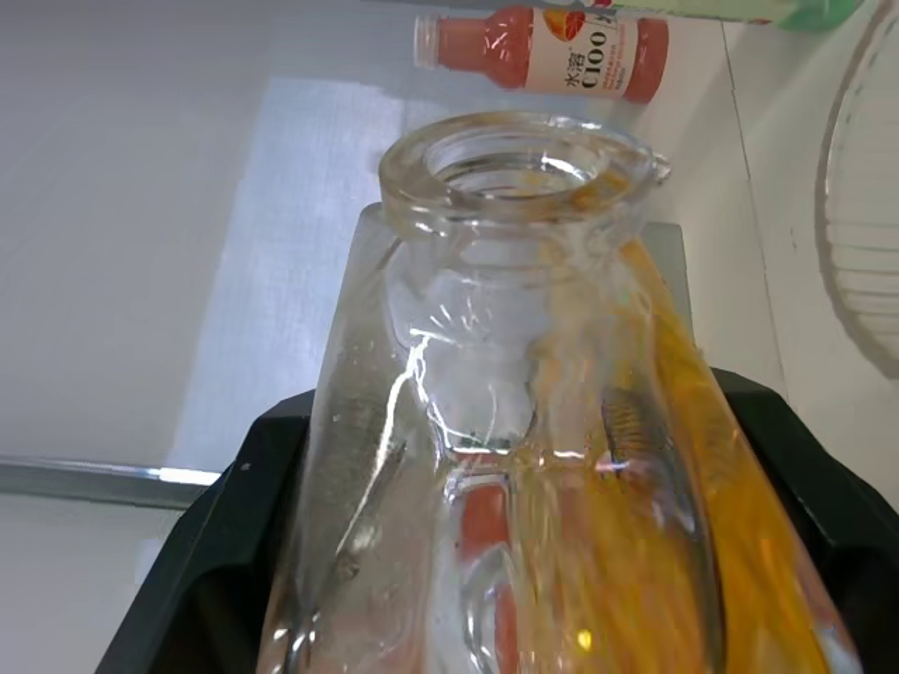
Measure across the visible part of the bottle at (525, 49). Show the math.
True size ≈ 19.8 cm
Endpoints: (414, 39), (665, 62)
Size in pixels = √((665 - 414)² + (62 - 39)²) = 252 px
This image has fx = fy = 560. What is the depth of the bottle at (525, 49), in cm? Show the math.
Depth = focal length × true size / size in pixels = 560 × 19.8 / 252 = 44.0 cm
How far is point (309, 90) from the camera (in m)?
0.644
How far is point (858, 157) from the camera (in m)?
0.202
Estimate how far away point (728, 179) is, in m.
0.309
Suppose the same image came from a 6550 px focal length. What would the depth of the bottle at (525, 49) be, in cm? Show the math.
Depth = focal length × true size / size in pixels = 6550 × 19.8 / 252 = 514.6 cm
